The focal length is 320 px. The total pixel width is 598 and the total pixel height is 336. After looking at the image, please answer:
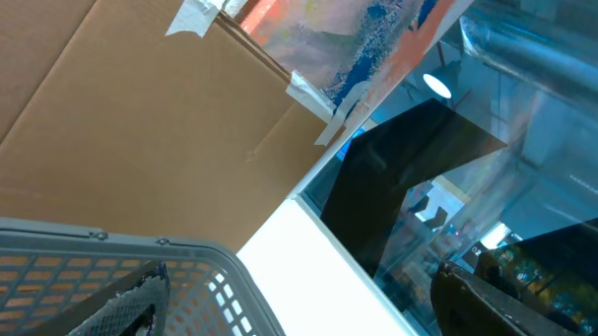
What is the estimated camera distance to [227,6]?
1.529 ft

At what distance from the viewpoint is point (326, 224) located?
85.3 centimetres

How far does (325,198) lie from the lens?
87.7 centimetres

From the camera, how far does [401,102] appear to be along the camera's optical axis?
85.3 centimetres

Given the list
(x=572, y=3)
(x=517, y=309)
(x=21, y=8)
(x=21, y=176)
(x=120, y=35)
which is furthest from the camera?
(x=572, y=3)

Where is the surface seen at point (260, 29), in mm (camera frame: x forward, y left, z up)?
(523, 63, 228)

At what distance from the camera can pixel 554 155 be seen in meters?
0.653

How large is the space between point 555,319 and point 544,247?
0.127 m

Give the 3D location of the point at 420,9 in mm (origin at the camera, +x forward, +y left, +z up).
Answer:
(722, -276, 361)

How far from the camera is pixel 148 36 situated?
1.392ft

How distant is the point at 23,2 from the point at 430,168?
764 millimetres

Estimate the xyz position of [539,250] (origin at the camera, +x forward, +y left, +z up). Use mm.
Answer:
(616, -468, -161)

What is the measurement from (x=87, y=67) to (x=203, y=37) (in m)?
0.158

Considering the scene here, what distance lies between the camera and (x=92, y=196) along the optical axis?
20.70 inches

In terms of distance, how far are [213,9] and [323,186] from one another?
0.555 metres

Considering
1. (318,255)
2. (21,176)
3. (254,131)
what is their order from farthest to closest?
(318,255), (254,131), (21,176)

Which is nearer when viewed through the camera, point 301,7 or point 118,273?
point 118,273

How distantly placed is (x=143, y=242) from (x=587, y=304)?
0.758 metres

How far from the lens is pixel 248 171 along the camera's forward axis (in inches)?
28.44

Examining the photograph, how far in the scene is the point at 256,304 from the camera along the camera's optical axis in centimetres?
55.4

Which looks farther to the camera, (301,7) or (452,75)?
(452,75)

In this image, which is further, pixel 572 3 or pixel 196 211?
pixel 572 3

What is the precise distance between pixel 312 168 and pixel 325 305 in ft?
1.139
